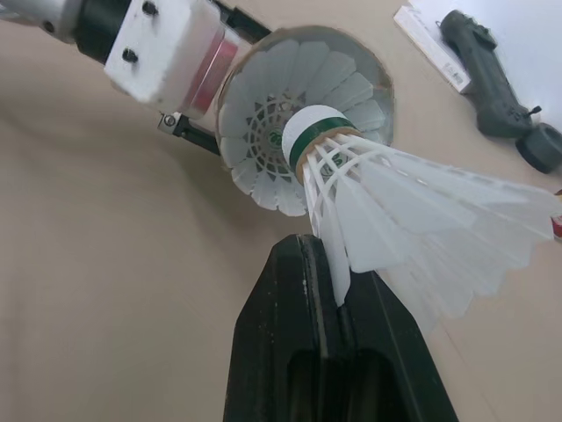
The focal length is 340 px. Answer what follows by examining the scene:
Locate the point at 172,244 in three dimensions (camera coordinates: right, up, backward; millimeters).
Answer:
(-64, -19, -201)

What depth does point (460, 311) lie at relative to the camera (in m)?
0.09

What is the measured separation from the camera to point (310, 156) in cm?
10.4

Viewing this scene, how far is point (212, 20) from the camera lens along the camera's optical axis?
0.452 feet

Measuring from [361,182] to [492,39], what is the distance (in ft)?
2.00

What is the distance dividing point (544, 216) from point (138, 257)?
0.18 meters

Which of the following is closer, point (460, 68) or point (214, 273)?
point (214, 273)

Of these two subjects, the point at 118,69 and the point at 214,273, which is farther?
the point at 214,273

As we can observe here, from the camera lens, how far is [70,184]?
0.20 m

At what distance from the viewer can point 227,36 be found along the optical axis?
14.5cm

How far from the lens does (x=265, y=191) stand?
154mm

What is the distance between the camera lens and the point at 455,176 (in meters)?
0.08

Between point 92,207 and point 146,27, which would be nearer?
point 146,27

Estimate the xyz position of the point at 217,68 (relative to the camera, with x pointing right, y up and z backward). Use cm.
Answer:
(-2.8, 6.2, -14.7)

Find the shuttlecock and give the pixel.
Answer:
(385,198)

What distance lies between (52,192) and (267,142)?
132mm

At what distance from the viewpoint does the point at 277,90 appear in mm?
136
